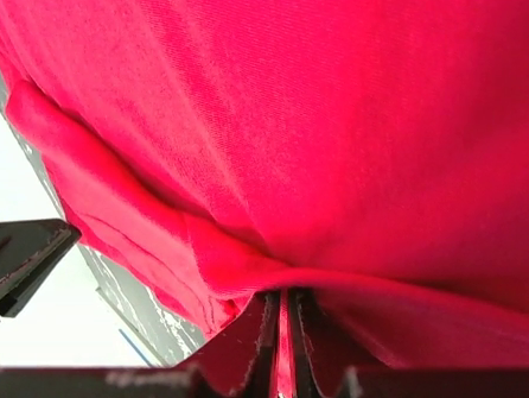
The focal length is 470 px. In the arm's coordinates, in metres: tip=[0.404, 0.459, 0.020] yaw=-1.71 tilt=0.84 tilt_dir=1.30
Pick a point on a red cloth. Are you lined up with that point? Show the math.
Red cloth: at (408, 127)
Going straight down, the gripper lands at: (282, 285)
Offset right in the picture ≈ 0.030 m
Offset up in the picture ≈ 0.070 m
Picture right, in the arm's axes = (cos(yaw), sin(yaw)) = (cos(-1.71), sin(-1.71)) = (-0.139, -0.990)
Picture up, in the arm's axes = (-sin(yaw), cos(yaw)) = (0.990, -0.139)
Move = offset right × picture right + offset up × picture up = 0.030 × (-0.139, -0.990) + 0.070 × (0.990, -0.139) = (0.065, -0.039) m
Target = tip + move = (0.404, 0.459) + (0.065, -0.039) = (0.469, 0.420) m
Length of the move = √(0.065² + (-0.039)²) = 0.076 m
Lined up (within 0.02 m)? 0.076 ≥ 0.02, so no
